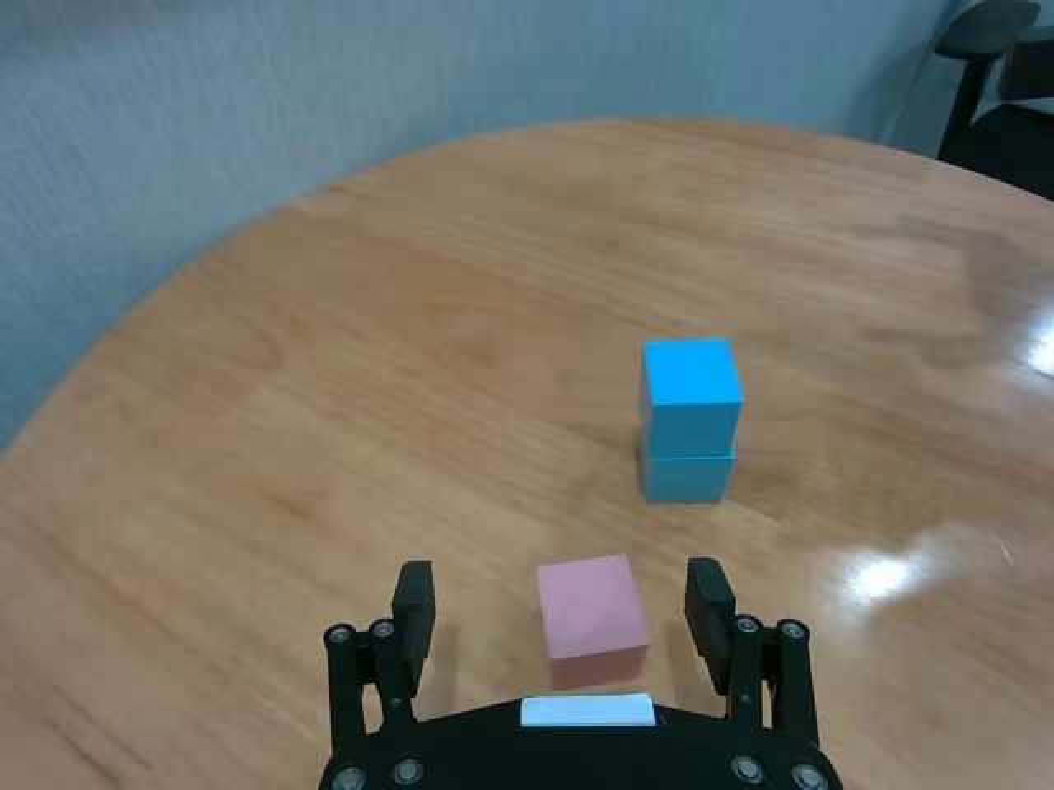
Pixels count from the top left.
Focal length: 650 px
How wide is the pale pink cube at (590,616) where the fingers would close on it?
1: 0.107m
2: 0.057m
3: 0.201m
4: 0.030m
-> 4
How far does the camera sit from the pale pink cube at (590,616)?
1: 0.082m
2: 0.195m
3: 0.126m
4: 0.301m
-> 2
